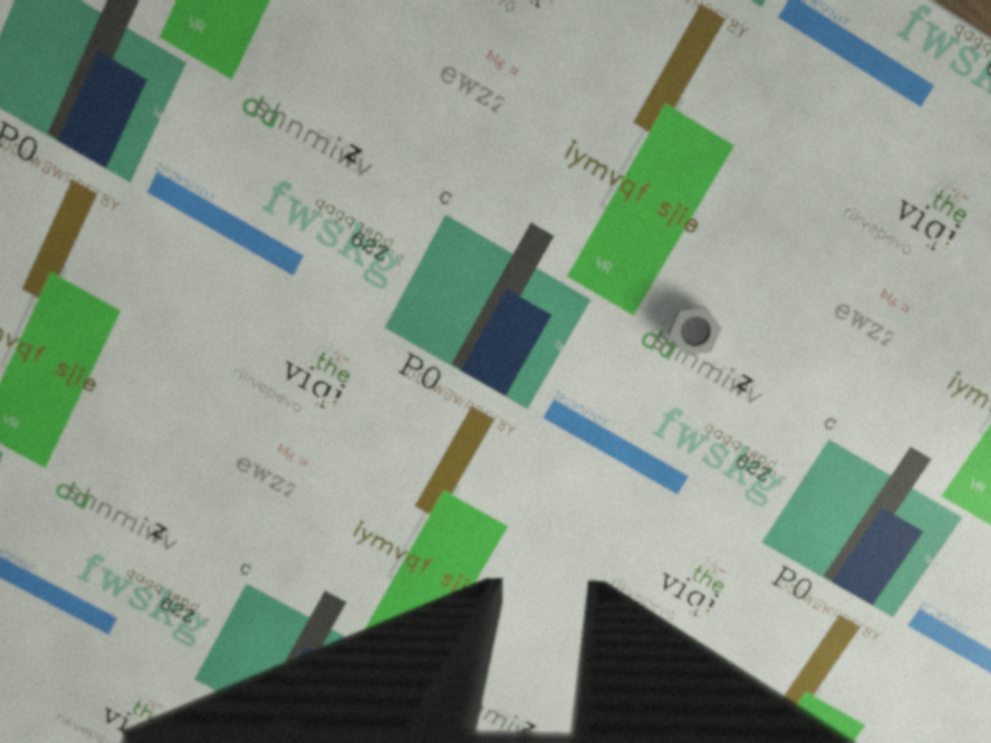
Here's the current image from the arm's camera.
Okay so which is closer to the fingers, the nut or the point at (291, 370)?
the nut
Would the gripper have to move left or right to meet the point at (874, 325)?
right
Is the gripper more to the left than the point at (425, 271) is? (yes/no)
no
